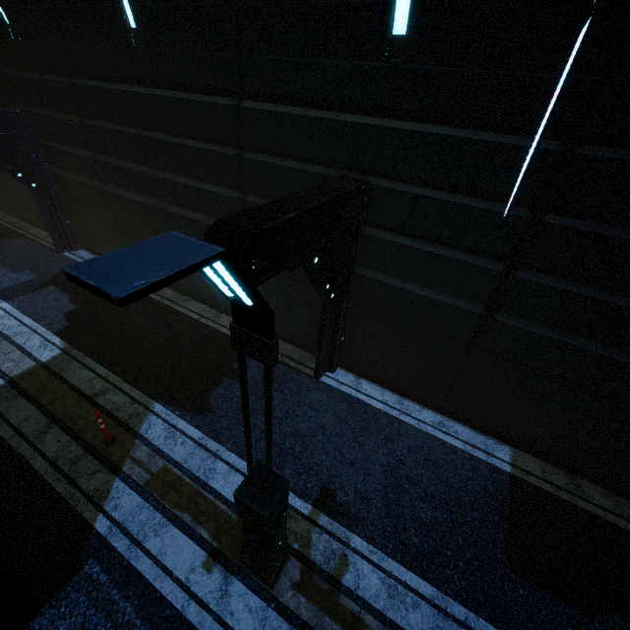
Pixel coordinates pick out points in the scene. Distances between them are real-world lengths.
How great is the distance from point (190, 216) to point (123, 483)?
666 cm

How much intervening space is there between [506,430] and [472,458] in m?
1.12

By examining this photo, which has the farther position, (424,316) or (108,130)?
(108,130)

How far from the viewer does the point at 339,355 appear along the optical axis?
8.25 m

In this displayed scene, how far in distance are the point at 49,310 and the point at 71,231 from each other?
14.8ft

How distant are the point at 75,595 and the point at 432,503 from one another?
597 cm

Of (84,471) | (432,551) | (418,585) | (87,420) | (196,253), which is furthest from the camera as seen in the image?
(87,420)

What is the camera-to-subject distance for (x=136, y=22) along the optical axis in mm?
6922

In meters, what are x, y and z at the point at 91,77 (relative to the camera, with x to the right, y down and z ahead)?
(-6.26, -6.64, 8.80)

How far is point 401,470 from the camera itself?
6547 millimetres

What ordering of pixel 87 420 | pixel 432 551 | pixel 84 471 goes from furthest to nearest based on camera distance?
pixel 87 420
pixel 84 471
pixel 432 551

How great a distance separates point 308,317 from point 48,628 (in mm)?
7025

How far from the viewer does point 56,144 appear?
1059 centimetres

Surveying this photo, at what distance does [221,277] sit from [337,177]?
4.80 meters

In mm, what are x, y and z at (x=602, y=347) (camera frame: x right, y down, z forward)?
(4888, 560, 5348)

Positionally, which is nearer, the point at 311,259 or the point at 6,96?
the point at 311,259

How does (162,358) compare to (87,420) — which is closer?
(87,420)

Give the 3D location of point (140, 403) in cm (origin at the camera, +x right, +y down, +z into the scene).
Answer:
(-408, 206, 736)

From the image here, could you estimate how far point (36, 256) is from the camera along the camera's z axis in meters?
12.4

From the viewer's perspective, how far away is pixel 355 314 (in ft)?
25.7

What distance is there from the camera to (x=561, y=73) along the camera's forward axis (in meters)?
3.87

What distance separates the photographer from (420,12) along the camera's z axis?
459 centimetres

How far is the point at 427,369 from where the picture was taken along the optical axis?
755 cm
